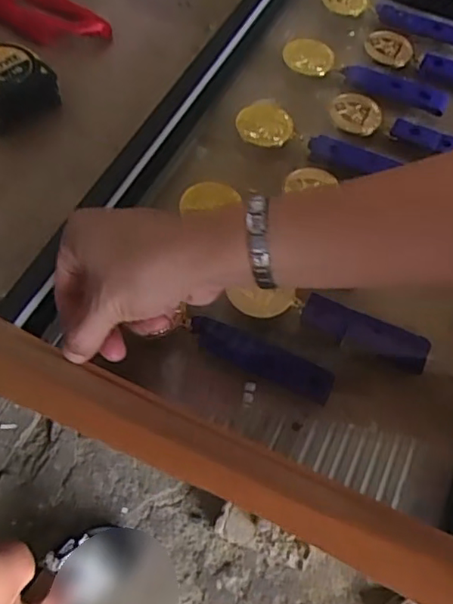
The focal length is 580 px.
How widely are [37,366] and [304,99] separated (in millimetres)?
360

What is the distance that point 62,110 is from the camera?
52.5 centimetres

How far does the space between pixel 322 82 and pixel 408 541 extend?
1.351 ft

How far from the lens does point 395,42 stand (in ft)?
1.834

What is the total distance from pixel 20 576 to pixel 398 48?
660 millimetres

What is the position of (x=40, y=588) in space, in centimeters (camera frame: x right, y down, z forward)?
(-30.8, 47.5, 94.8)

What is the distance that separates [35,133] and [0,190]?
6.5 centimetres

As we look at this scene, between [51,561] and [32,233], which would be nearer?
[32,233]

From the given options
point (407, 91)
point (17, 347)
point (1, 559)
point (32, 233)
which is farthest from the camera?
point (1, 559)

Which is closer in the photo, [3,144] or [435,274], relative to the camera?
[435,274]

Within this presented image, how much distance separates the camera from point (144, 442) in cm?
33.7

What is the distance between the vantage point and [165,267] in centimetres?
30.2

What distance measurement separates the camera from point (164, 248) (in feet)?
0.988

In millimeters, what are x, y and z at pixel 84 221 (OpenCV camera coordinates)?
(-81, -46, 333)

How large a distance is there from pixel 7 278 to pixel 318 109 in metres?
0.325

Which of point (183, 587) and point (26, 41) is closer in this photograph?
point (26, 41)

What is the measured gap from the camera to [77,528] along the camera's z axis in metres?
1.066

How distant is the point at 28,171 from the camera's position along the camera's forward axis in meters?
0.490

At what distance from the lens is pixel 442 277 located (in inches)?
11.56

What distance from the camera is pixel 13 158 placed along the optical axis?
19.50 inches

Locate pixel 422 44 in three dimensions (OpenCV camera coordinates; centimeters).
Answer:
(19.8, -26.0, 58.5)

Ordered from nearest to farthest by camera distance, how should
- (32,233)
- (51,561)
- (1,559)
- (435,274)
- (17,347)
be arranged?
1. (435,274)
2. (17,347)
3. (32,233)
4. (1,559)
5. (51,561)

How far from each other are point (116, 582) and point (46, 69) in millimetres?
850
